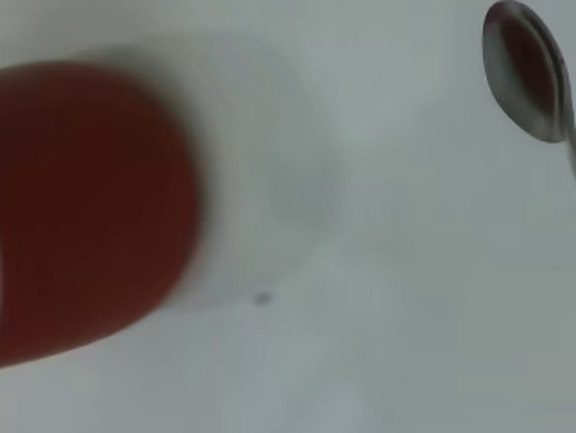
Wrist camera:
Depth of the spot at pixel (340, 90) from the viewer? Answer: 32.7 centimetres.
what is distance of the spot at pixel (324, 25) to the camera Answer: 32.6 centimetres.
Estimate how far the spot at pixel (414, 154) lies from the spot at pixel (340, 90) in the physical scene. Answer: 3.1 centimetres.
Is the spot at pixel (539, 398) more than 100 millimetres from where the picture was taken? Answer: Yes.
